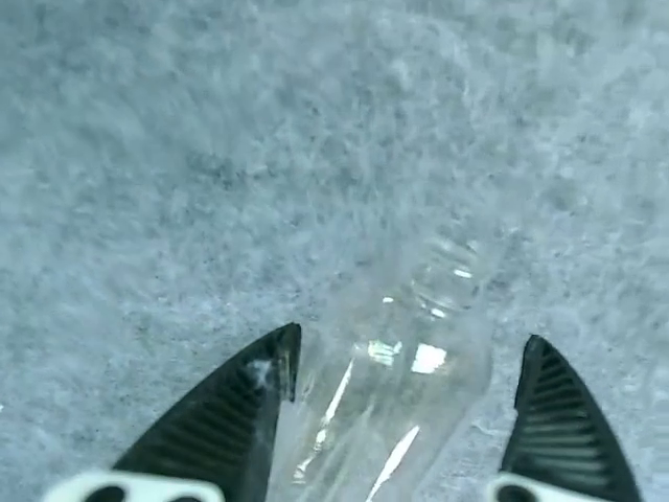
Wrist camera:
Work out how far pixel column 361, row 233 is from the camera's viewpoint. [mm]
About 118 mm
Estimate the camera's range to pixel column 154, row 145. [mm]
About 112 mm
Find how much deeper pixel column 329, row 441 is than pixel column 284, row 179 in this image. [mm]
About 26 mm
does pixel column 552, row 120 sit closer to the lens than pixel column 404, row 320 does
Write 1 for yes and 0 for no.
1
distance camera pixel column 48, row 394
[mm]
About 149 mm
